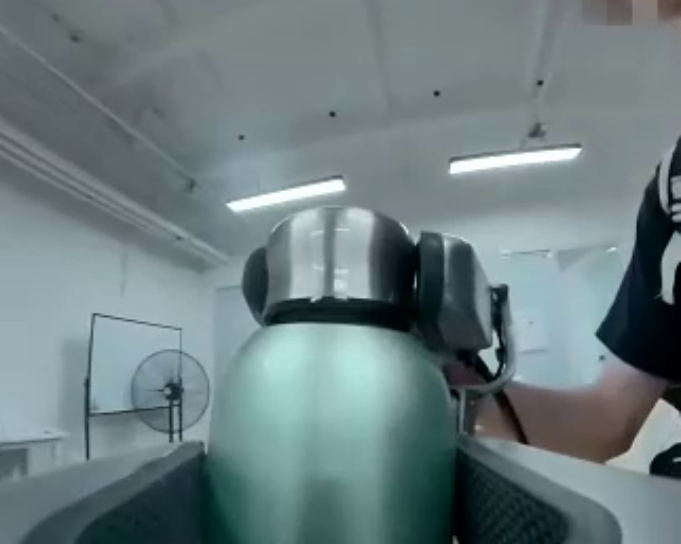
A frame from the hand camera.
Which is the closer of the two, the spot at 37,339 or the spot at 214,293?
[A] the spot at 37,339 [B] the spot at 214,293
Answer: [A]
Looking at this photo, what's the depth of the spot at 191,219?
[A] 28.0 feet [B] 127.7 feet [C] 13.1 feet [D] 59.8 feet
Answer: [C]
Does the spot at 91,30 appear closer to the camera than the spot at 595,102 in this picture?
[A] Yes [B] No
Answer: [A]
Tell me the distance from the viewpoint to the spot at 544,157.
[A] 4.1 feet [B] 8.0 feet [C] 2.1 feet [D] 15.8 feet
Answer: [B]
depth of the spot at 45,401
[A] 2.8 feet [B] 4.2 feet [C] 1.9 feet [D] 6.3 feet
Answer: [D]
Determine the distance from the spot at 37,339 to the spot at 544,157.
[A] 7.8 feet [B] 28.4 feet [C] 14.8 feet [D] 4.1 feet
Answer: [C]
